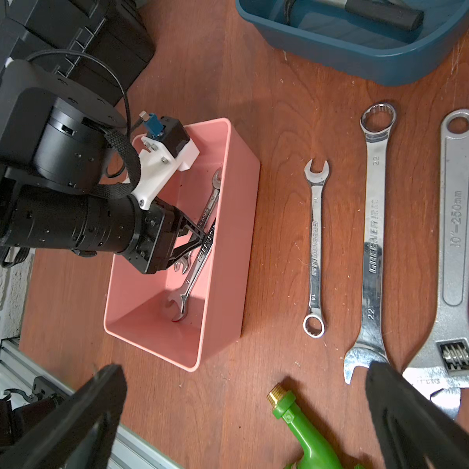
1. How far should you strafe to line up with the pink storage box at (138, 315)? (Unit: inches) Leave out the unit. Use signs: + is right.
-5.8
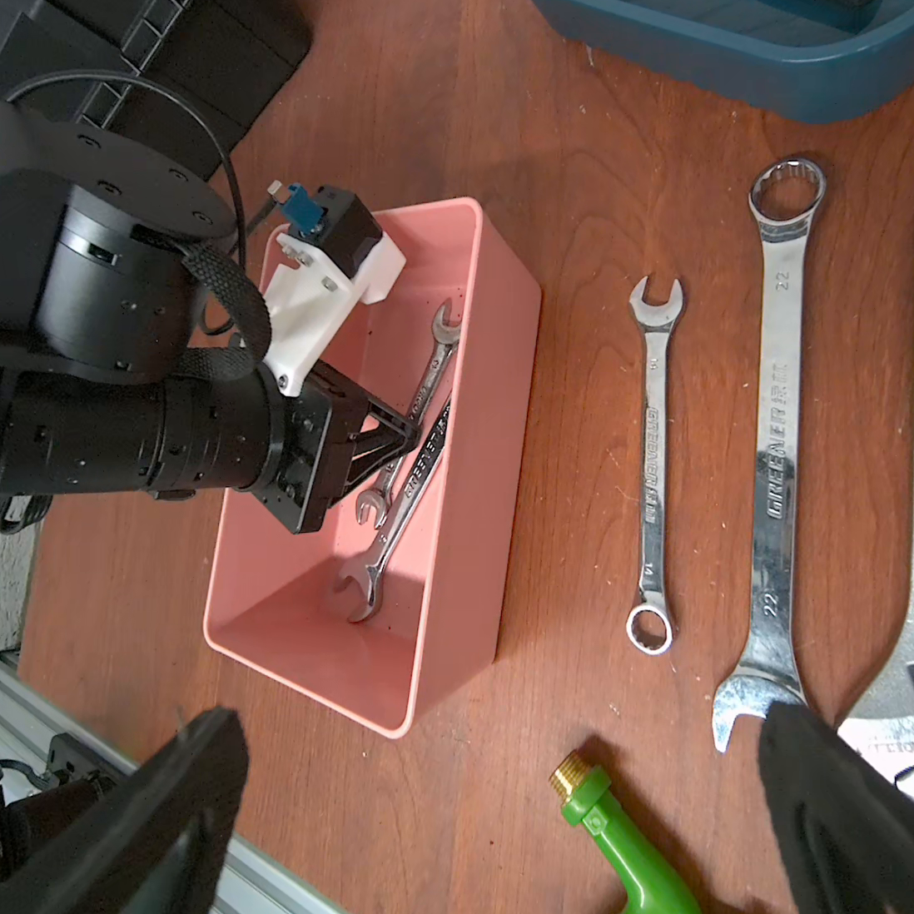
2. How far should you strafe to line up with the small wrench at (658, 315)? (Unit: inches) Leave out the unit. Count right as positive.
2.9
